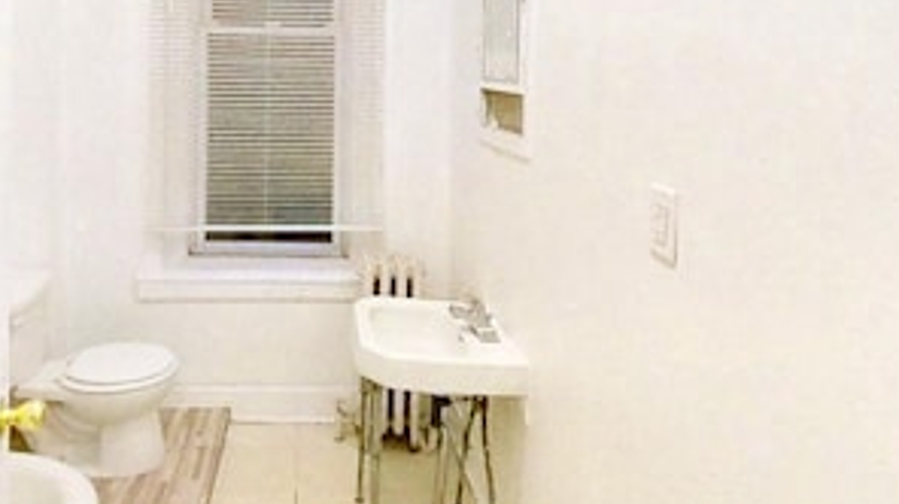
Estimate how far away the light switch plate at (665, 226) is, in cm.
198.1
